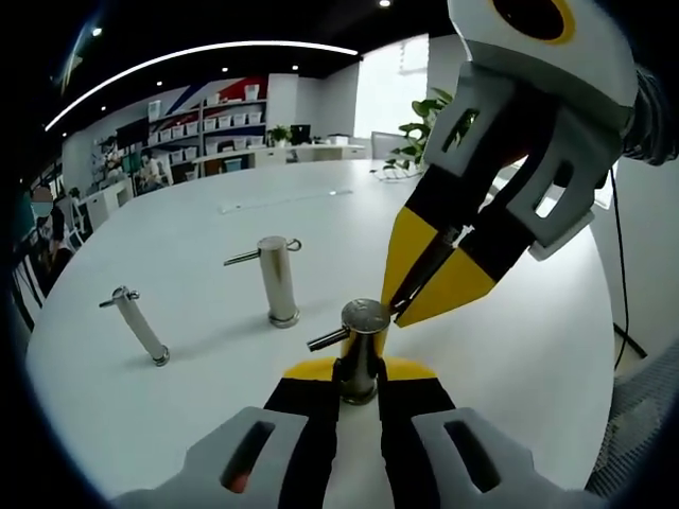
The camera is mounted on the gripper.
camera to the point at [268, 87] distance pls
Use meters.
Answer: 3.875 meters
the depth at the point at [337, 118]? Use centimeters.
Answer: 438.1 centimeters
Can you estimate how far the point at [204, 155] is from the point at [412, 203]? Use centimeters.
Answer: 537.0 centimeters
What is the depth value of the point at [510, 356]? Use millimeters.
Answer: 132 millimeters
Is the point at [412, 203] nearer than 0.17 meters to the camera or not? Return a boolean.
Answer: true
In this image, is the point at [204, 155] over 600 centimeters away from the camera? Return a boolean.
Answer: false
